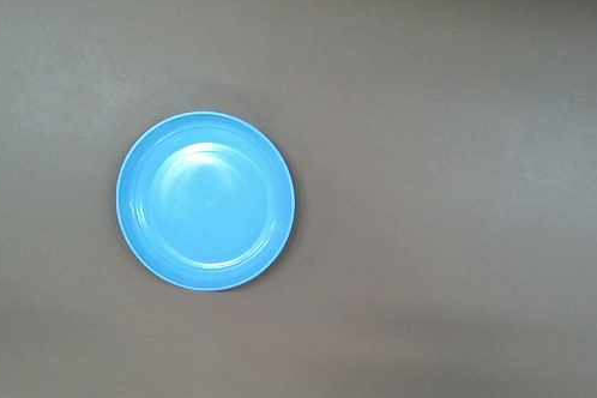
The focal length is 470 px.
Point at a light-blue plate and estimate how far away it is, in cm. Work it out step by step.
Position in the image: (205, 191)
Edges: (116, 200), (294, 200)
Span in the image = 294 - 116 = 178 px
Actual span ≈ 19.9 cm
Distance = focal length × actual span / span in the image = 470 × 19.9 / 178 = 52.5 cm
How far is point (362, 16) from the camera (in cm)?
50.9
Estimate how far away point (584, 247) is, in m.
0.56
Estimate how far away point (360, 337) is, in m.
0.57
